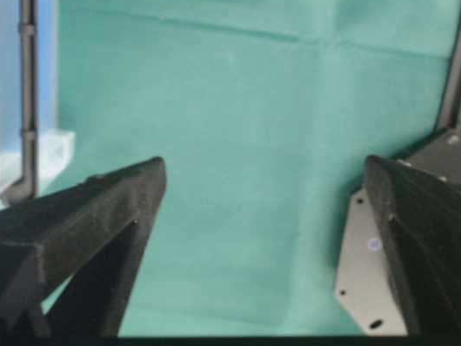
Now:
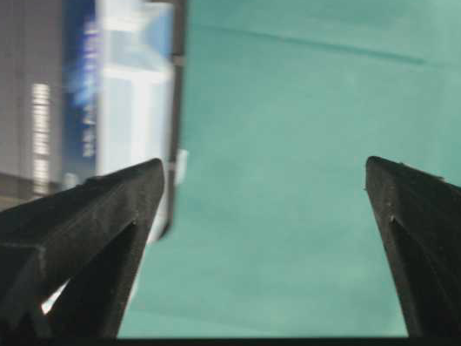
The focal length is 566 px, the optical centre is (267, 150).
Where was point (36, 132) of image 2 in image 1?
out of view
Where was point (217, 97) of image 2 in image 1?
[104, 78]
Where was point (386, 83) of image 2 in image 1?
[264, 61]
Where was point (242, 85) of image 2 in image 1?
[127, 66]
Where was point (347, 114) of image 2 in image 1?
[230, 93]
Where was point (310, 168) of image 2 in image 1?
[198, 147]
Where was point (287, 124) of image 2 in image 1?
[173, 103]
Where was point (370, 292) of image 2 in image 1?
[266, 270]
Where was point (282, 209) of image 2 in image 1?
[174, 189]
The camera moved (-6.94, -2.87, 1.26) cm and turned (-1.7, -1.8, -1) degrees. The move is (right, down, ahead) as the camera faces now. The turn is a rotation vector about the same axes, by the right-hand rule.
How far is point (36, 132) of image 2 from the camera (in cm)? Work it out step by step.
Match in image 1: out of view, so can't triangulate
Depth by eye ≈ 29.8 cm
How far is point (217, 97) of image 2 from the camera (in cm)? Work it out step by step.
Match in image 1: (104, 78)
Lens distortion: small
With the camera's turn undone = (104, 78) rotated by (1.7, 1.8, 1) degrees = (124, 59)
Shift in x = 124 - 217 = -93 px
Pixels from centre = 124 - 267 = -143 px
Depth = (focal length * move right - pixels from centre * move ahead) / shift = (566 * (-6.94) - (-143) * 1.26) / (-93) = (-3928.04 - (-180.18)) / (-93) = -3747.86 / (-93) = 40.3 cm
